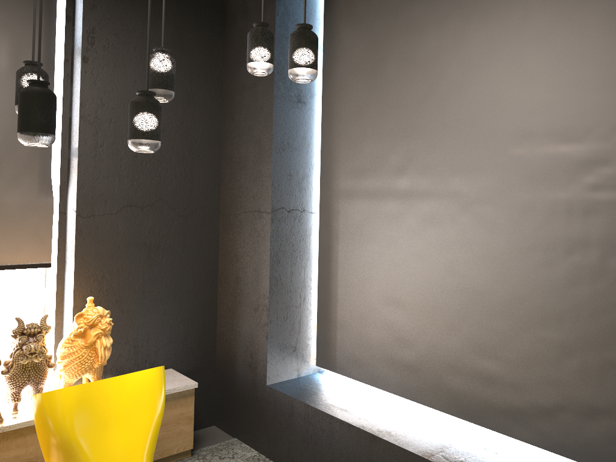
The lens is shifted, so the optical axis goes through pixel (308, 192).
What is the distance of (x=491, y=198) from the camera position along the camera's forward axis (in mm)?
2932

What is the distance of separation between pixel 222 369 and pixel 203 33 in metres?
2.63

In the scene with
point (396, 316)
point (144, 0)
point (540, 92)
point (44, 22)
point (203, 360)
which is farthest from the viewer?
point (203, 360)

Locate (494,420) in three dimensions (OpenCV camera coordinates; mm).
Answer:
(1007, 1232, 2878)

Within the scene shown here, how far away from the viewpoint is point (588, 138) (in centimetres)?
255

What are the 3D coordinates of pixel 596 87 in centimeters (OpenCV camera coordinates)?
(137, -50, 254)

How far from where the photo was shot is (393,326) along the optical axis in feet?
11.2

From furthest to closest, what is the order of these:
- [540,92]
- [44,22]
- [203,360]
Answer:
[203,360] → [44,22] → [540,92]

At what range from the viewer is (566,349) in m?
2.60

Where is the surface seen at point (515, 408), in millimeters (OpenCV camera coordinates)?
(1086, 1134, 2789)

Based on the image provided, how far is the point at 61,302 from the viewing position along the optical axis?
3.69 meters

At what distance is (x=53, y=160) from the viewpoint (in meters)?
3.82

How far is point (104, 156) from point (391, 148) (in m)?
1.96

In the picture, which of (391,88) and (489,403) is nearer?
(489,403)

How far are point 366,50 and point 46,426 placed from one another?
290cm

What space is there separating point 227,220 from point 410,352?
5.64 ft

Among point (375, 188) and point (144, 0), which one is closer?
point (375, 188)

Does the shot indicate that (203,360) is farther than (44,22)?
Yes

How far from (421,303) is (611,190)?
1.27 metres

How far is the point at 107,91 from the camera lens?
3688 mm

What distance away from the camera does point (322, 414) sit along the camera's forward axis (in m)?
3.28

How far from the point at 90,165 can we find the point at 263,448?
7.54 ft

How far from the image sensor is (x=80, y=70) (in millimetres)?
3574
